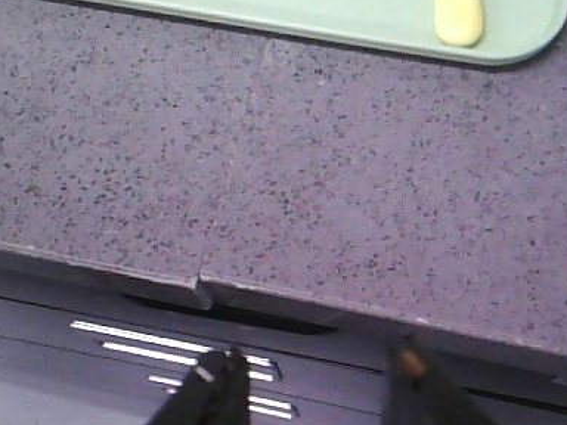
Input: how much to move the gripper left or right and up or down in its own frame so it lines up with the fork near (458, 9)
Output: Move the gripper 2.8 inches right and 1.3 inches up.
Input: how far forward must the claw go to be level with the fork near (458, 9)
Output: 10.2 inches ahead.
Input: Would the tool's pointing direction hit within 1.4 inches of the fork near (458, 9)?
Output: nope
